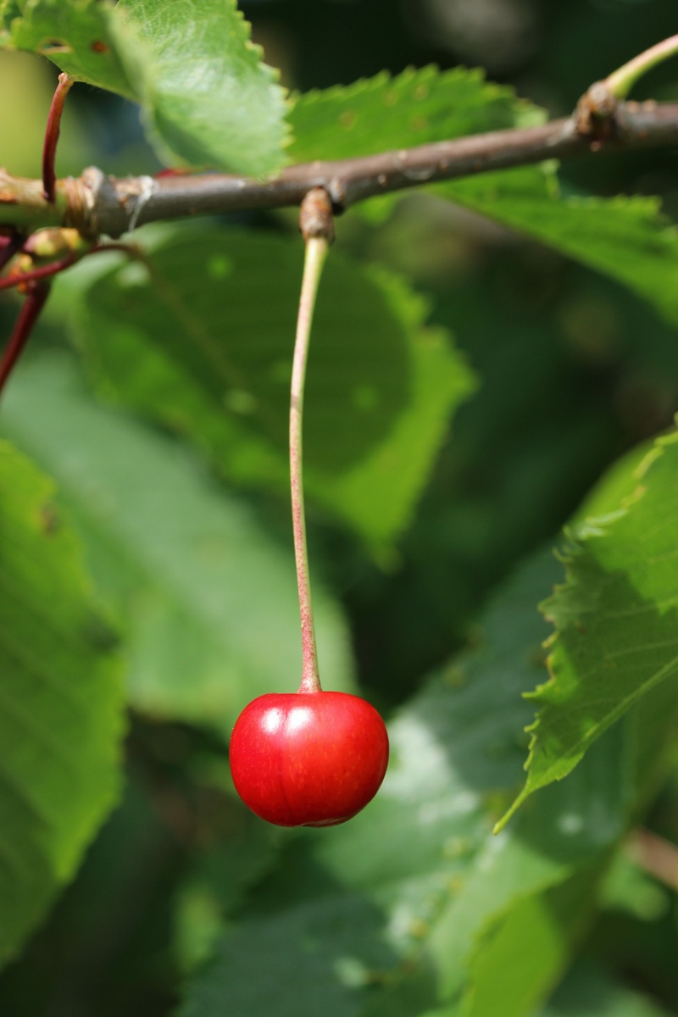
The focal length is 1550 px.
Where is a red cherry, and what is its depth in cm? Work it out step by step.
Location: (307, 758)
Edges: (232, 764), (386, 749)
Apparent span = √((386 − 232)² + (764 − 749)²) = 155 px
Real span ≈ 1.5 cm
Depth = focal length × real span / apparent span = 1550 × 1.5 / 155 = 15.0 cm
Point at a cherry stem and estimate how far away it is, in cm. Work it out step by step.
Location: (294, 436)
Edges: (302, 691), (310, 191)
Apparent span = √((310 − 302)² + (691 − 191)²) = 500 px
Real span ≈ 5.1 cm
Depth = focal length × real span / apparent span = 1550 × 5.1 / 500 = 15.8 cm
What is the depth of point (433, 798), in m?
0.22
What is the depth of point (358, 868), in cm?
21.7
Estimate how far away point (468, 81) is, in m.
0.19
